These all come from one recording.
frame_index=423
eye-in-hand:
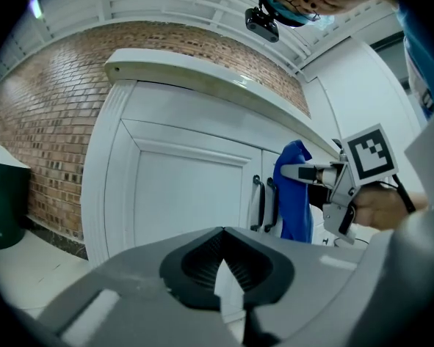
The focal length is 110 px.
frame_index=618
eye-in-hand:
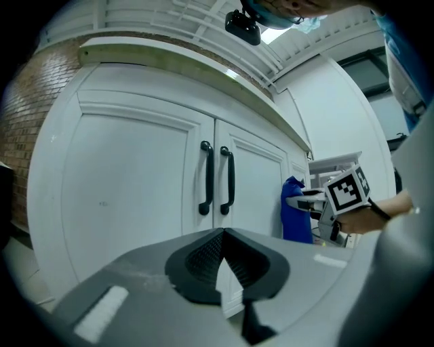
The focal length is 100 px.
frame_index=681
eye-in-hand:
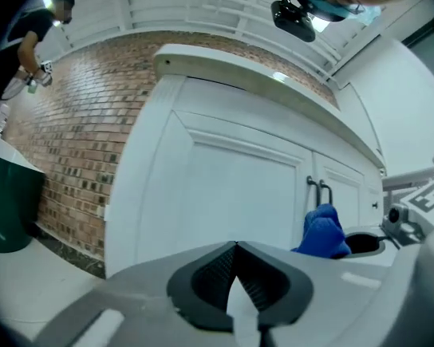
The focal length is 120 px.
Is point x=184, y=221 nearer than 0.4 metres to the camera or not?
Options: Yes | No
Yes

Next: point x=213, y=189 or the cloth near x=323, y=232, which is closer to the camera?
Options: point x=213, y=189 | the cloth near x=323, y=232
the cloth near x=323, y=232

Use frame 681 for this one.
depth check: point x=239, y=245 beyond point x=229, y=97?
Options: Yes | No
No

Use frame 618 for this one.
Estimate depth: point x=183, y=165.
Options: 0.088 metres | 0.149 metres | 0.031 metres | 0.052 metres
0.149 metres

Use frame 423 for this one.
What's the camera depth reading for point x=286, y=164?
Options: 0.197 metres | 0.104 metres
0.197 metres

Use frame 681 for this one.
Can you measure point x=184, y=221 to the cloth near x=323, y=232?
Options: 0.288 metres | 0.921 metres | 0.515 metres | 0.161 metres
0.161 metres

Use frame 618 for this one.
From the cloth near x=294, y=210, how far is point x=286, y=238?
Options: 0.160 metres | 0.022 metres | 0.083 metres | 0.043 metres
0.083 metres

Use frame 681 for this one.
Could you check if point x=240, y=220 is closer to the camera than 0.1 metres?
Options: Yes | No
No

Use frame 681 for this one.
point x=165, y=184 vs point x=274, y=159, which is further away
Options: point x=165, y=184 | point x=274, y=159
point x=274, y=159

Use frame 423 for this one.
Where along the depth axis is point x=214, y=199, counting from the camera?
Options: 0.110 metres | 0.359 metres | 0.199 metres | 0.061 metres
0.199 metres

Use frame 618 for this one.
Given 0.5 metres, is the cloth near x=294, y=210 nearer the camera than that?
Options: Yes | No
Yes

